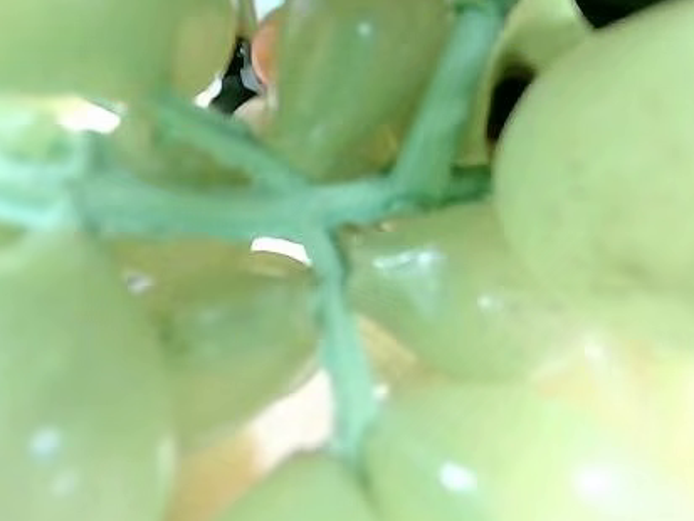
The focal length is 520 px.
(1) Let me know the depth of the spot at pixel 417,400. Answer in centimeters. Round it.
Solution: Maybe 7 cm.
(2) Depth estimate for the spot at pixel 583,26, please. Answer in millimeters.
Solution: It's about 69 mm away.
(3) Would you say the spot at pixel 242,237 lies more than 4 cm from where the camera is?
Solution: Yes.
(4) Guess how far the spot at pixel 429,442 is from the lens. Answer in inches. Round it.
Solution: The spot at pixel 429,442 sits about 3 in away.
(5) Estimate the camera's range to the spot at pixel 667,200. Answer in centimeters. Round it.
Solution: Estimated at 5 cm.
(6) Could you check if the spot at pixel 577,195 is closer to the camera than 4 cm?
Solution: No.
